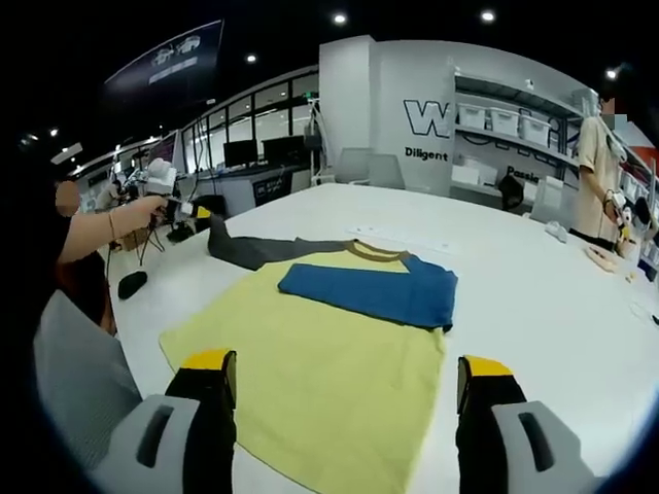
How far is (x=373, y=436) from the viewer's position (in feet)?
0.495

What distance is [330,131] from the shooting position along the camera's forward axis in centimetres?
231.0

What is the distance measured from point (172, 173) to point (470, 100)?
274.3cm

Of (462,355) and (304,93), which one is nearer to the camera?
(462,355)

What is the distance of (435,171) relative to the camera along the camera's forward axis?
229.0cm

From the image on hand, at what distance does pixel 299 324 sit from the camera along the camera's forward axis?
0.939ft

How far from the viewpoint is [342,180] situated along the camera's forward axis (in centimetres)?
222.9

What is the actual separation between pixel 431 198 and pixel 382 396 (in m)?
0.927

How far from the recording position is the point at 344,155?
2.174 metres

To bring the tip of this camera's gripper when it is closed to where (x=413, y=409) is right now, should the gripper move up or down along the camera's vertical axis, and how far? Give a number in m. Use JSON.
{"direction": "down", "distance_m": 0.099}

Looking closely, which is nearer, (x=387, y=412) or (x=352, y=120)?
(x=387, y=412)

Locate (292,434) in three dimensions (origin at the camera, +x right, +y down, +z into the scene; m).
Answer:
(-0.047, 0.169, 0.152)

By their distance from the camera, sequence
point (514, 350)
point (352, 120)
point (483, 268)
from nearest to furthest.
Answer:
point (514, 350), point (483, 268), point (352, 120)

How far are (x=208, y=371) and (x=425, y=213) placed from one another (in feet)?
2.505

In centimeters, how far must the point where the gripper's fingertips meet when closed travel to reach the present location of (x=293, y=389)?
12.9

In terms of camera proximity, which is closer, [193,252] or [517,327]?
[517,327]

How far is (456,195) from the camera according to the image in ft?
6.253

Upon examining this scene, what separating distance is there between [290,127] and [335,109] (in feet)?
4.863

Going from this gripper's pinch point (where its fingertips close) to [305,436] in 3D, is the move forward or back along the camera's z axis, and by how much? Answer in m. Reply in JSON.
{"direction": "forward", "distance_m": 0.023}

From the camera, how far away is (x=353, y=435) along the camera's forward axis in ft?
0.502

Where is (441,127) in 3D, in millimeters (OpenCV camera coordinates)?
(1158, -1533, 2013)

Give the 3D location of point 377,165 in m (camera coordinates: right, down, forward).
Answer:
(0.353, -0.932, 2.021)

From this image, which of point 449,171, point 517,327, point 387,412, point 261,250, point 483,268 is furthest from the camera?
point 449,171

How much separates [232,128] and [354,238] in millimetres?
5000

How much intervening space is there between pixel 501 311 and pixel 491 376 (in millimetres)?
292

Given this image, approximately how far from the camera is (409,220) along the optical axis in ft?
2.132

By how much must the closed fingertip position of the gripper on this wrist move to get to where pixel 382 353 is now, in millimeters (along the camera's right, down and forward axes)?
(37, 60, 114)
